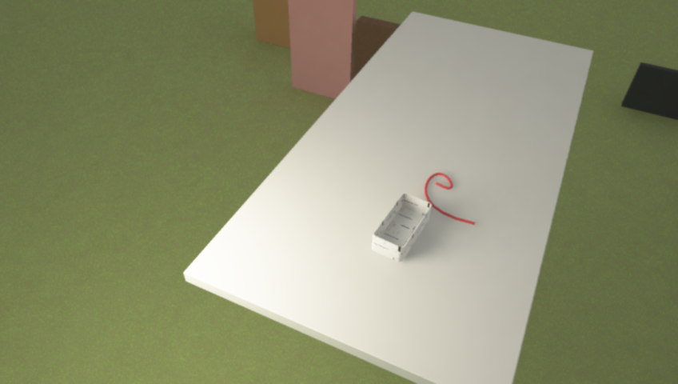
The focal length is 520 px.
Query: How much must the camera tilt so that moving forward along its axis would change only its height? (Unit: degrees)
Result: 47
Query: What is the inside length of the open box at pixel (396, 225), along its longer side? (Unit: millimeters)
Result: 142
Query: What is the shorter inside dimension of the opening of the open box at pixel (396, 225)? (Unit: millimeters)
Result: 65
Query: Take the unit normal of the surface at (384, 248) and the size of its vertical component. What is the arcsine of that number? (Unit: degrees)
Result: 0
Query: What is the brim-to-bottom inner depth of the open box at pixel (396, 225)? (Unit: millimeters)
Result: 42
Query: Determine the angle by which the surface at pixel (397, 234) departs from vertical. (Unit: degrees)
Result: 90
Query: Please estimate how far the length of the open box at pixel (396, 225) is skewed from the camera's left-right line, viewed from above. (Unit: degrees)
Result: 59
